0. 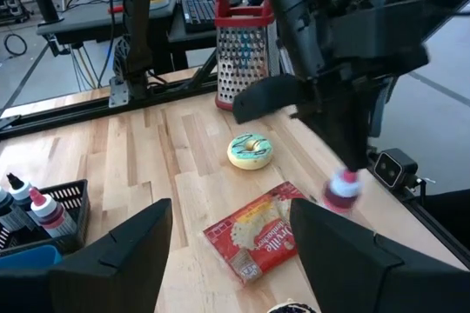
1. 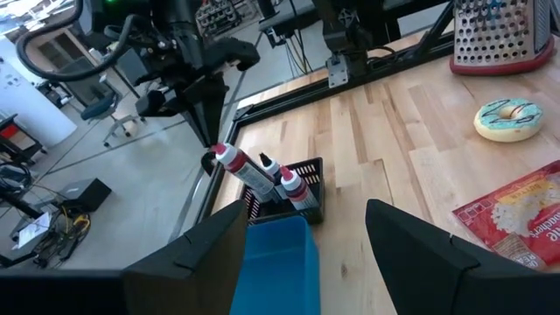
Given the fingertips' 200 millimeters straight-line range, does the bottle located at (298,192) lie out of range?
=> Yes
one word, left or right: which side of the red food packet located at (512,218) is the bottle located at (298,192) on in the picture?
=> Left
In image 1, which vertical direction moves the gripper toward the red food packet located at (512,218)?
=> Down
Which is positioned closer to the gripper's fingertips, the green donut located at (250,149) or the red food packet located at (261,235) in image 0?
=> The red food packet
